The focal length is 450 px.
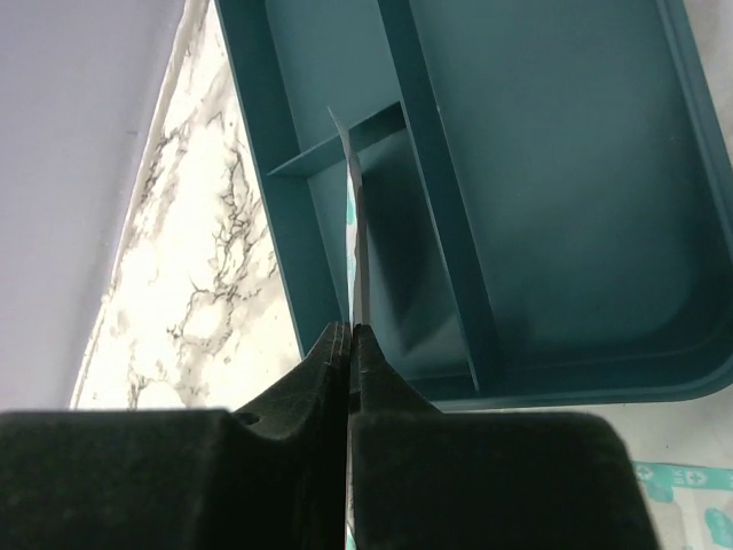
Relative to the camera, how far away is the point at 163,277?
1.033 feet

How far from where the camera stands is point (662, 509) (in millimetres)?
142

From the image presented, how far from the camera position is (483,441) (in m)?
0.032

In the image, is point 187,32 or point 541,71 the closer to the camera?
point 541,71

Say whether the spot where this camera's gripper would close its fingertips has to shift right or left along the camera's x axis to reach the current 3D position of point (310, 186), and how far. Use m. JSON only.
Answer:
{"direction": "left", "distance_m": 0.022}

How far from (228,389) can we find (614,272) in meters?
0.230

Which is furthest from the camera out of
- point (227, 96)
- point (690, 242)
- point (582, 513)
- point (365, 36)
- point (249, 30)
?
point (227, 96)

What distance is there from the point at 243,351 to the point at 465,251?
16.1 cm

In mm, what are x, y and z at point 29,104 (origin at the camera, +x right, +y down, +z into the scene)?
(-199, -101, 259)

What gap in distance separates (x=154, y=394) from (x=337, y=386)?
306 millimetres

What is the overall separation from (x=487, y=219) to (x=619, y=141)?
0.048 metres

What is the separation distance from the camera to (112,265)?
14.25 inches

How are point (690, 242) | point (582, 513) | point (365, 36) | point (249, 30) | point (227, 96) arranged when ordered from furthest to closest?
point (227, 96) → point (249, 30) → point (365, 36) → point (690, 242) → point (582, 513)

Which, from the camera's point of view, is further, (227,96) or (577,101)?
(227,96)

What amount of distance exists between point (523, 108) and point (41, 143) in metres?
0.289

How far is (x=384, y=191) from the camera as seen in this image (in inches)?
7.49

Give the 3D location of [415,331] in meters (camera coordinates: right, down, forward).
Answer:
(0.019, 0.022, 0.189)

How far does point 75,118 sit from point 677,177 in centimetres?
32.3

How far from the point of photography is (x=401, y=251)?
0.618 feet

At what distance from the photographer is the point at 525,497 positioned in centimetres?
2.9

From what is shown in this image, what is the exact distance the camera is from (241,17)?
0.207m

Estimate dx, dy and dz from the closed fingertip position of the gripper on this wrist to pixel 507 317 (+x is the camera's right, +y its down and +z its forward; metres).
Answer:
(0.056, -0.005, 0.015)

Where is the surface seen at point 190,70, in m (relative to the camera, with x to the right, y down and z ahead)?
(-0.108, -0.124, 0.267)

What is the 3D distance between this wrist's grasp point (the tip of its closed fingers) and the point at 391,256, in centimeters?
5.4

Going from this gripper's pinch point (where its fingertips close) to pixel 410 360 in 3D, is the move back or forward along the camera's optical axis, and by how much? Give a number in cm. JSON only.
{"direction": "forward", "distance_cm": 4.2}

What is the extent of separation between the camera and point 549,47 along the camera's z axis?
145 millimetres

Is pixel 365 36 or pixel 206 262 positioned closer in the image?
pixel 365 36
